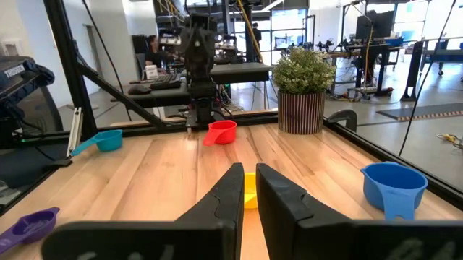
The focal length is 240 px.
The handle located at x=398, y=199 is located 30cm from the end effector's fingertips.
